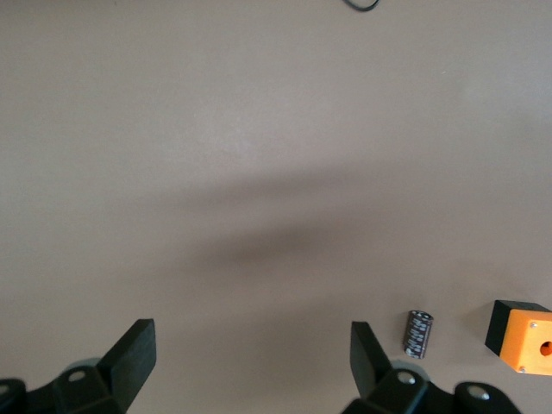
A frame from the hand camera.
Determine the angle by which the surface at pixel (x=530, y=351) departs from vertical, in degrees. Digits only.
89
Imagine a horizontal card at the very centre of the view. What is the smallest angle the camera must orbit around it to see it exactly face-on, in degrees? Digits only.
9
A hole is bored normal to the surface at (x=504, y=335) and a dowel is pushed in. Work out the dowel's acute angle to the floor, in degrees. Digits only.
0
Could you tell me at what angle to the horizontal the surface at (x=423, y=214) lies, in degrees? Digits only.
0
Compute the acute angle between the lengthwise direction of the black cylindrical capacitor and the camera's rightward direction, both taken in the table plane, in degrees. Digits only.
81
